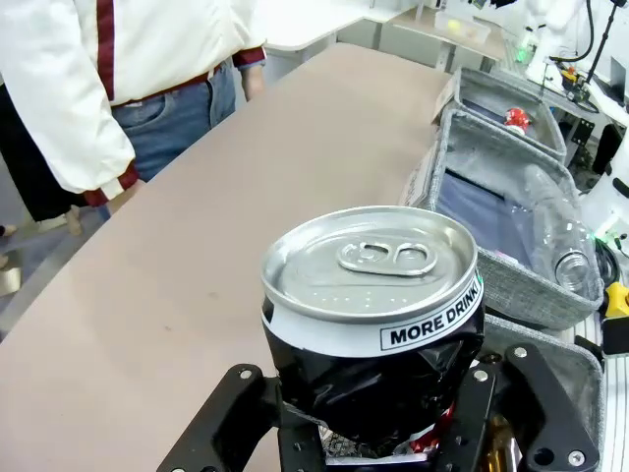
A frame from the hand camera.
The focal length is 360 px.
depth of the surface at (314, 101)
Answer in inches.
Roughly 26.2in.
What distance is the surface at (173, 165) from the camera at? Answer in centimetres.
Roughly 49.6cm.
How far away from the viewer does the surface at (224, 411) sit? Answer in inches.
Roughly 3.7in.
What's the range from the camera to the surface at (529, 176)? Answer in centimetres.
Roughly 48.0cm.
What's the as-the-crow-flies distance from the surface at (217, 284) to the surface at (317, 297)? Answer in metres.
Roughly 0.288m.
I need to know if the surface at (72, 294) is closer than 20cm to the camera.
No.
